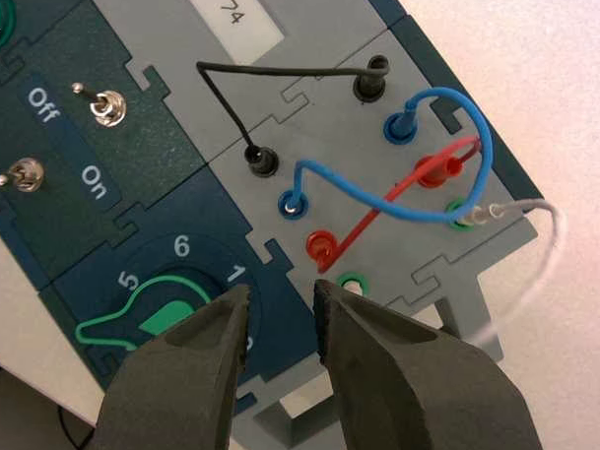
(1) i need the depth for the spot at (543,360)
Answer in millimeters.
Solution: 278 mm, roughly.
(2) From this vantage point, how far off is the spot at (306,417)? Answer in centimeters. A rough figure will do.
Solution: Depth: 22 cm.
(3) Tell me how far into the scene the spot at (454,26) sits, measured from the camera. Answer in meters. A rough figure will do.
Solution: Roughly 0.27 m from the viewpoint.
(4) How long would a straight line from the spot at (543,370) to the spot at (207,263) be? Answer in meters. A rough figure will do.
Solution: It comes to 0.23 m.
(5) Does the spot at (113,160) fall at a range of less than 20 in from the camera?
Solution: Yes.
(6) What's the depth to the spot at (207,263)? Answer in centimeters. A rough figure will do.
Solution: About 19 cm from the camera.
